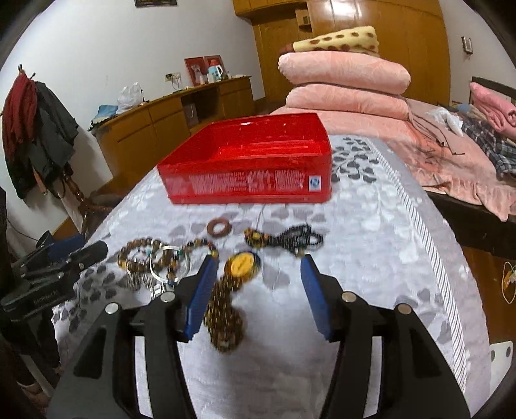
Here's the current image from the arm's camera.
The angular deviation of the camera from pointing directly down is 52°.
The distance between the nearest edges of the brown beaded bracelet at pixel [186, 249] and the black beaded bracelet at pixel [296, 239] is 0.032 metres.
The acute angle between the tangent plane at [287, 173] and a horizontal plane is 90°.
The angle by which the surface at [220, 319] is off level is 9°.
